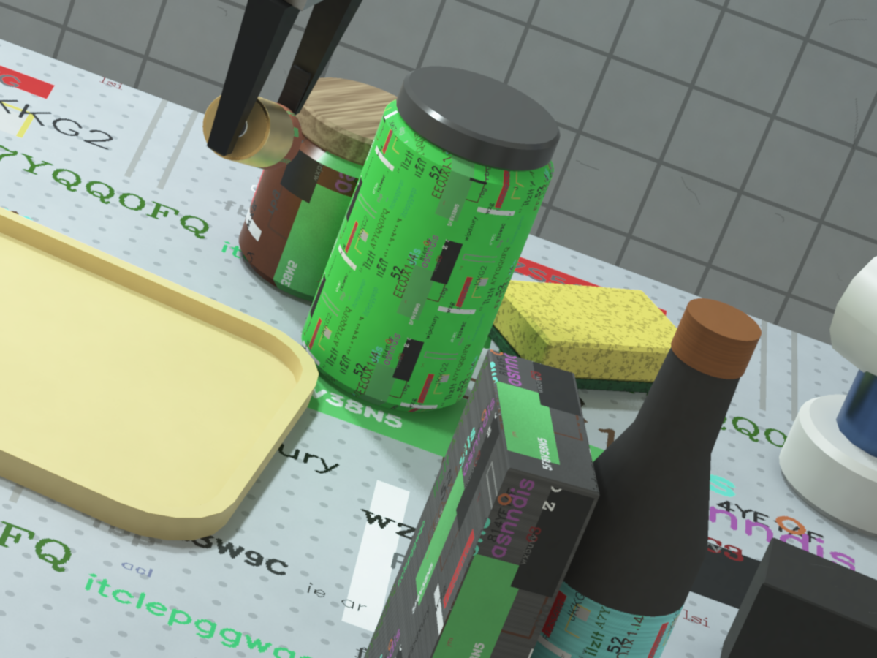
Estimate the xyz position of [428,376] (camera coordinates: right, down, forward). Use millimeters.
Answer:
(-5, 23, 1579)

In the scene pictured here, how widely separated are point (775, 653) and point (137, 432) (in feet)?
0.99

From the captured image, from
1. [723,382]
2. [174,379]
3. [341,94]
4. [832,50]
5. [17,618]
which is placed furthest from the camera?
[832,50]

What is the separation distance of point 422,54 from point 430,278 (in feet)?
1.44

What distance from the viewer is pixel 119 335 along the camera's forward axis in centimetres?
155.3

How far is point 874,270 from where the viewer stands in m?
1.64

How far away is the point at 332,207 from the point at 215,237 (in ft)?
0.28

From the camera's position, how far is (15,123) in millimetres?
1727

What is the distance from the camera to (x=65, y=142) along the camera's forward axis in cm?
172.8

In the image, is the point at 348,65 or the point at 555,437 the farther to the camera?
the point at 348,65

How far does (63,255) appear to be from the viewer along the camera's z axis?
160.0 centimetres

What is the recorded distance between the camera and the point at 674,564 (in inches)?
49.04

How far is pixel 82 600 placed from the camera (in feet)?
4.41

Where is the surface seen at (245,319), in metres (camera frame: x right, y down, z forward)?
(-0.094, -0.004, 1.592)

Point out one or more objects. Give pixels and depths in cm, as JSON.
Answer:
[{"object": "bottle", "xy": [652, 499], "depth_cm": 123.8}, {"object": "battery", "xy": [262, 135], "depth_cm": 120.9}]

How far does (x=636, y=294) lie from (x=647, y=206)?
25.6 cm

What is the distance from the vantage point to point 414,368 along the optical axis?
5.164ft

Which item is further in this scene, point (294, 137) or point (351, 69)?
point (351, 69)
